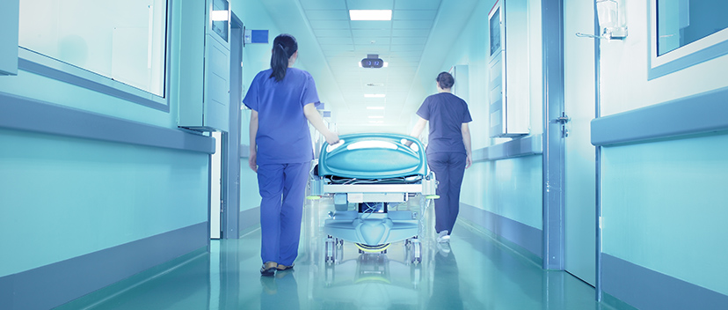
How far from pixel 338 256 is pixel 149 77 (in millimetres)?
1929

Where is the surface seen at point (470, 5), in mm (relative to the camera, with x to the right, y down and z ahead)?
(1425, -1987, 6328)

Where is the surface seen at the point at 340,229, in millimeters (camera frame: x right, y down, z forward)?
(-165, 525, 3354)

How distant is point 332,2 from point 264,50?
111 cm

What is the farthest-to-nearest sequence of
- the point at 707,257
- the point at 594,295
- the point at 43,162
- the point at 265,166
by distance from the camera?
the point at 265,166 > the point at 594,295 > the point at 43,162 > the point at 707,257

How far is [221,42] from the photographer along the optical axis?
12.6 feet

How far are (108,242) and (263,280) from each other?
912mm

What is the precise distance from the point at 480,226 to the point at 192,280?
389 cm

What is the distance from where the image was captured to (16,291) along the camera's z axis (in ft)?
6.18

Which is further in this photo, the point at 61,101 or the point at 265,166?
the point at 265,166

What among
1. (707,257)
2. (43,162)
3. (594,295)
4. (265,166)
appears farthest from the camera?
(265,166)

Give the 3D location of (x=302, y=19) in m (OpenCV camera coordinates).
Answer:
(-0.89, -1.96, 6.88)

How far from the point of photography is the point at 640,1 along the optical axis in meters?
2.19

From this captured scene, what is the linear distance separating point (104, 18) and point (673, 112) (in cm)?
370

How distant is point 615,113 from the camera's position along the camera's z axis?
7.95 ft

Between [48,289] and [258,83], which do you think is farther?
[258,83]

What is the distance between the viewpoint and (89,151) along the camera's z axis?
2.39m

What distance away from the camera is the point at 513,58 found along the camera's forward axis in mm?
3857

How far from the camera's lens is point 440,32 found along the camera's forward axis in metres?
7.60

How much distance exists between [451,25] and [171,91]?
4.91 metres

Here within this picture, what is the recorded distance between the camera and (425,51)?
29.5 ft

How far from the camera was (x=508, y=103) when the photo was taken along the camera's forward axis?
385 centimetres
